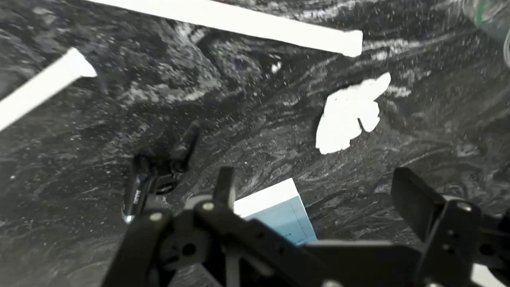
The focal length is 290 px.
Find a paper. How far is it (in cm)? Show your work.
Position in the image: (349, 113)
Edge pixels: (344, 88), (361, 133)
Apparent size = √((361 - 344)² + (133 - 88)²) = 48 px
Physical size ≈ 5.3 cm
Distance = focal length · physical size / apparent size = 290 · 5.3 / 48 = 32.0 cm
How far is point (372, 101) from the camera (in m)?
0.306
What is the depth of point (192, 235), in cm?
11.2
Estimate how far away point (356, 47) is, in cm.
27.3
